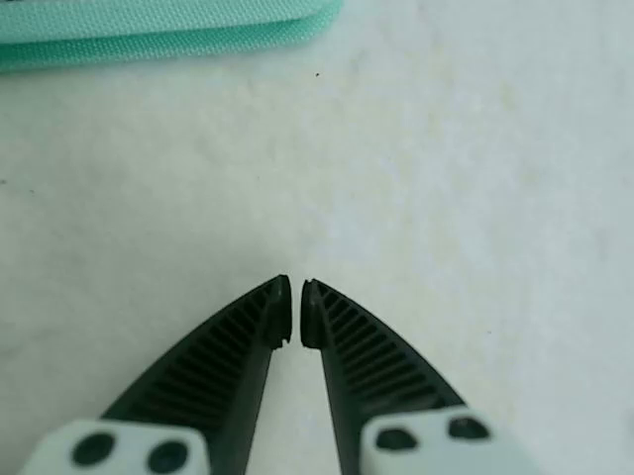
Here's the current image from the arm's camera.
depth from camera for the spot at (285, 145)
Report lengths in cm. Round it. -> 16
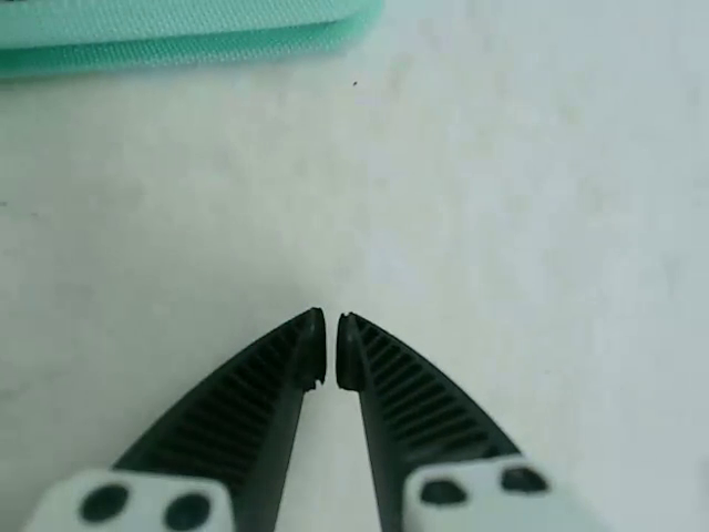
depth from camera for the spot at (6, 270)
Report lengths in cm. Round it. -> 14
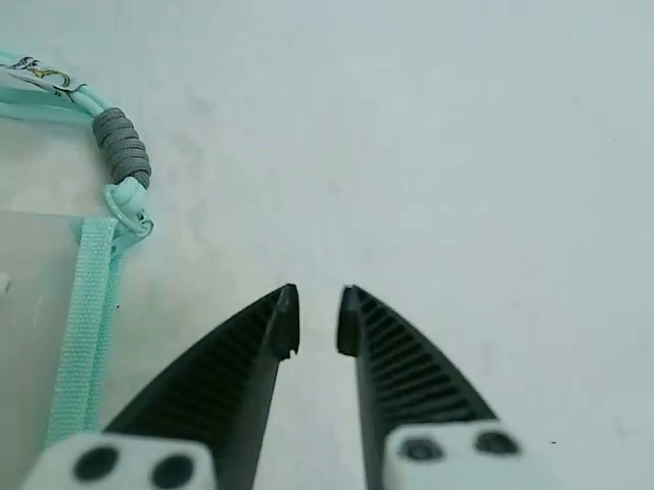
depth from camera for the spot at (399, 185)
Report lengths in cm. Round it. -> 25
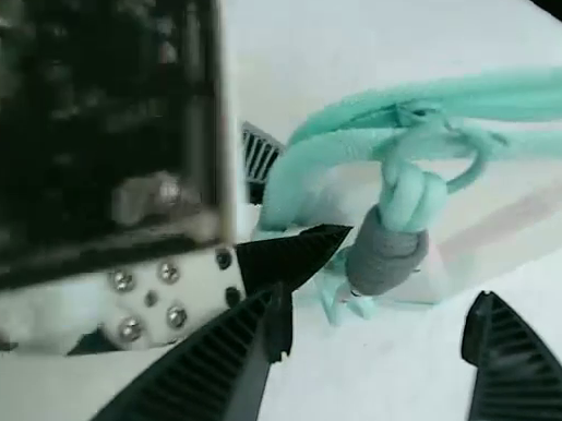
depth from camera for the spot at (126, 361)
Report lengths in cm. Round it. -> 27
